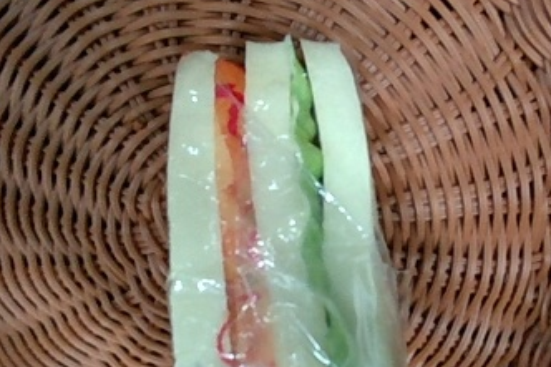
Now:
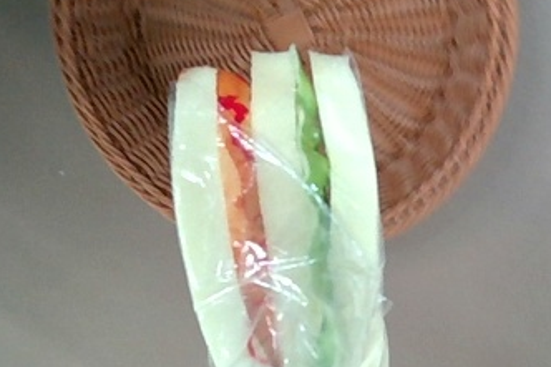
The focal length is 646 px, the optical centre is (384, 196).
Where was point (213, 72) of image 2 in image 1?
moved
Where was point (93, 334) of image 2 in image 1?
out of view
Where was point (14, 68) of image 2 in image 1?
out of view
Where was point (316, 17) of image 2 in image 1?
hidden
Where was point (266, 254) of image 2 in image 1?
moved
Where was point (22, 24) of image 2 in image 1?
out of view
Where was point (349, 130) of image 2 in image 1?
moved
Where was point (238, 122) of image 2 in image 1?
moved
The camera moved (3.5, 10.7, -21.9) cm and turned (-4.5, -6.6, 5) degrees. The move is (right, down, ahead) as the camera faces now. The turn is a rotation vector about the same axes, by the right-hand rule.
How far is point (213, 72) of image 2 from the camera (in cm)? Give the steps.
Match in image 1: it moved, so can't triangulate
Estimated depth ≈ 16.7 cm
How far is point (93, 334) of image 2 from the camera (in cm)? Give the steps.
Match in image 1: out of view, so can't triangulate
Estimated depth ≈ 55.1 cm
